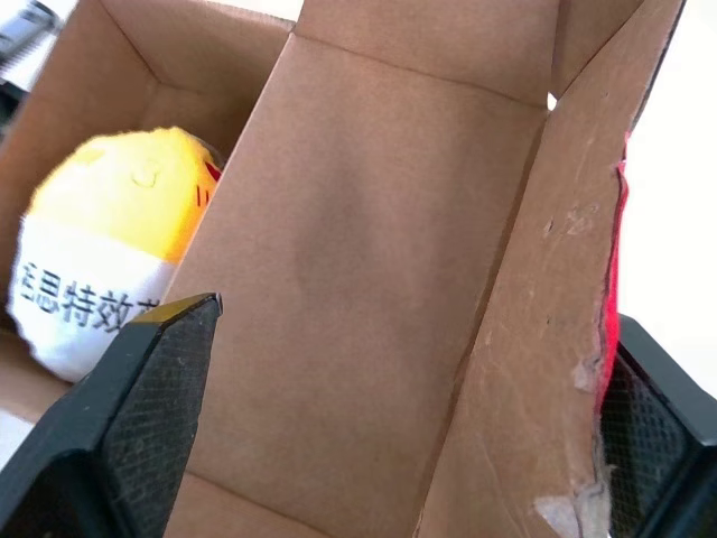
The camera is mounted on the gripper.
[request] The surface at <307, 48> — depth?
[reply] 0.170 m
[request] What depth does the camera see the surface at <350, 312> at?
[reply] 0.150 m
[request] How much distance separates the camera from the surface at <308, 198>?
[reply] 0.159 m
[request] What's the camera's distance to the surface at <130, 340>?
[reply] 0.071 m
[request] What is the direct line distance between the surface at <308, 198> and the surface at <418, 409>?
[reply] 0.081 m
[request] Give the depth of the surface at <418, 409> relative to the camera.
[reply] 0.143 m
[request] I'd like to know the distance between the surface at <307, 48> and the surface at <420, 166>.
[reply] 0.064 m
